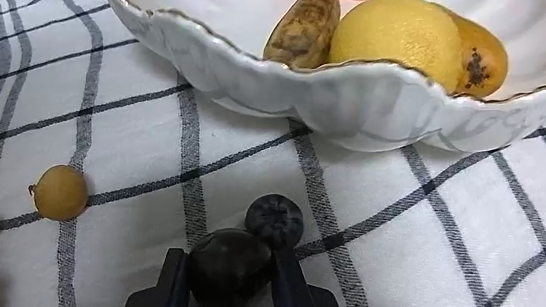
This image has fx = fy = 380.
Question: In this photo, which way must the dark plum-coloured grape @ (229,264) travel vertically to reach the lemon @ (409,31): up or down?
Answer: Up

Question: Going by the photo, to move the lemon to where the dark plum-coloured grape is, would you go right or left?
Answer: Left

Question: For grasp planning: is the width of the dark plum-coloured grape less than 46 mm? (Y/N)
Answer: Y

